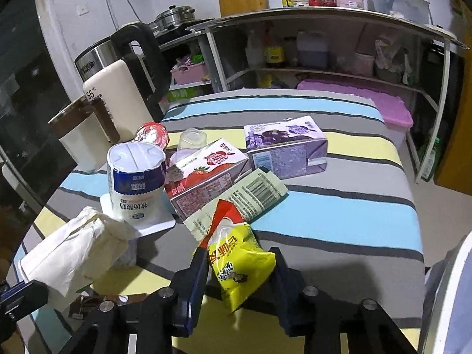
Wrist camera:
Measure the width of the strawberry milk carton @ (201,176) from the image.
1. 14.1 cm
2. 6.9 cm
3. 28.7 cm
2.
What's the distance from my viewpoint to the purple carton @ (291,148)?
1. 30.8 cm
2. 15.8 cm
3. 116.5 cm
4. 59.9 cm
2.
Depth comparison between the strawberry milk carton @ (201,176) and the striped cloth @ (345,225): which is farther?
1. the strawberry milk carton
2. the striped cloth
1.
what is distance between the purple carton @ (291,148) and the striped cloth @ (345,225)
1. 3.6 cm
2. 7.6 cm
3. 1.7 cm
2.
